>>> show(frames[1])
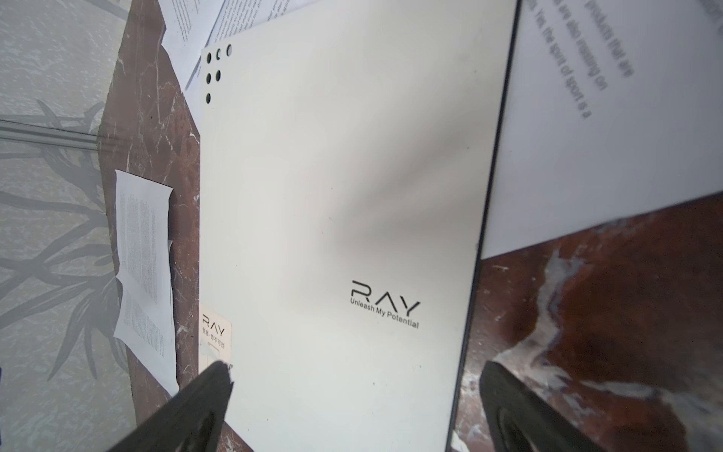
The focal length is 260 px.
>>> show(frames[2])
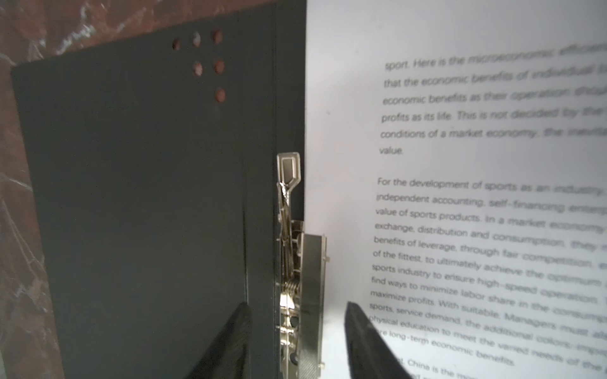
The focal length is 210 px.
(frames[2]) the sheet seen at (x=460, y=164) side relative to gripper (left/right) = right
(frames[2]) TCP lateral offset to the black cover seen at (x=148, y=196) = left by 0.101 m
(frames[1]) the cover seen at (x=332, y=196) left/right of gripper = left
